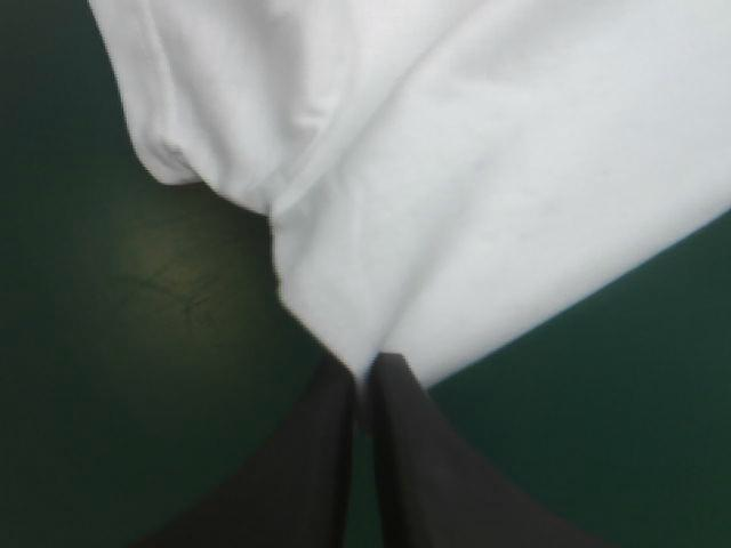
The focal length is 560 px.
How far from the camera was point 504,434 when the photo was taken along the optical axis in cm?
22.2

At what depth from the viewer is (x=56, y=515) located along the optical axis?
23.4 centimetres

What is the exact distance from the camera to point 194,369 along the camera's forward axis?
22.1 cm

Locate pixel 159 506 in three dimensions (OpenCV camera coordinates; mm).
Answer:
(-82, 106, 231)

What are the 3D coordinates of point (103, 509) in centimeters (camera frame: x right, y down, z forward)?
(-10.5, 10.8, 23.4)

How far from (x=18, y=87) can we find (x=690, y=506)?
0.975 feet

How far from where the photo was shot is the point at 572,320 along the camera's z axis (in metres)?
0.210

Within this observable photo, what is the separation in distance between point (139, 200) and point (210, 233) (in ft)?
0.091

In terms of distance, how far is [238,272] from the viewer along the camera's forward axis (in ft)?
0.690

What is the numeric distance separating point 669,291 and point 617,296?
0.061ft

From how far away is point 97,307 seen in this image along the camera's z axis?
216 millimetres

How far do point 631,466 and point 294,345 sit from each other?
14.1 centimetres

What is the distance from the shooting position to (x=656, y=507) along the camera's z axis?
9.00 inches

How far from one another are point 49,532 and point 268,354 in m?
0.121

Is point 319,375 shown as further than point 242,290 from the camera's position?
No

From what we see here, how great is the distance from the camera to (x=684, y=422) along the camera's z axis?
8.66 inches

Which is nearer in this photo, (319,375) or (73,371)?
(319,375)

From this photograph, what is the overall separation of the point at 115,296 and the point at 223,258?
4.4 centimetres

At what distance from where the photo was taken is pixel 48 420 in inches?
8.97

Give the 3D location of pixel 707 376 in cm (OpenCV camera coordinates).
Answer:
(13.0, 4.9, 21.5)
